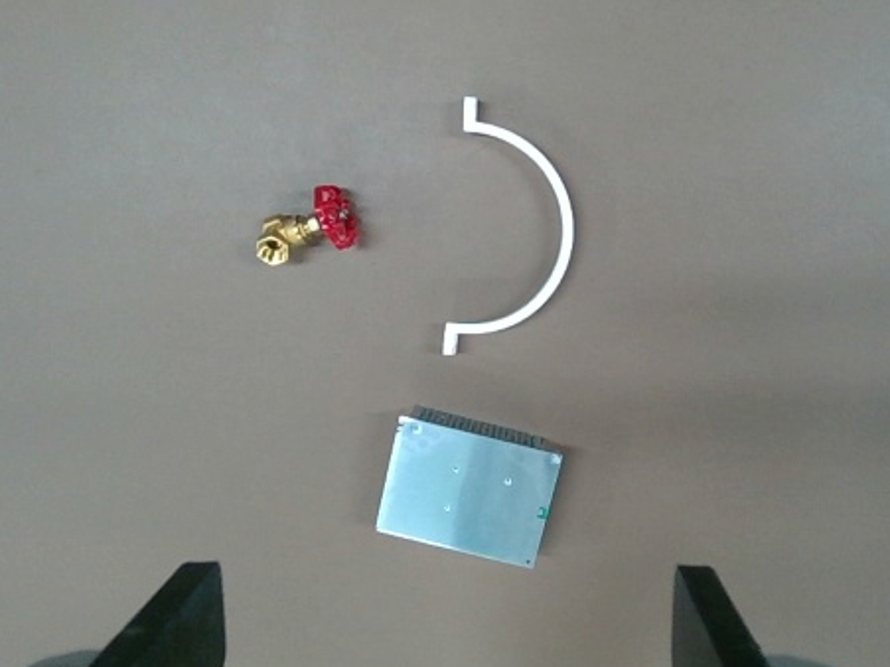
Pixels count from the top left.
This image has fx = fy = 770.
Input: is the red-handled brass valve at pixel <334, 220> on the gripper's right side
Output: no
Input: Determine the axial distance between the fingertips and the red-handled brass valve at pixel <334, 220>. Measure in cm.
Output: 41.4 centimetres
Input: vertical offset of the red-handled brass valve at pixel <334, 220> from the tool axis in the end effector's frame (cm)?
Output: 9.9 centimetres up
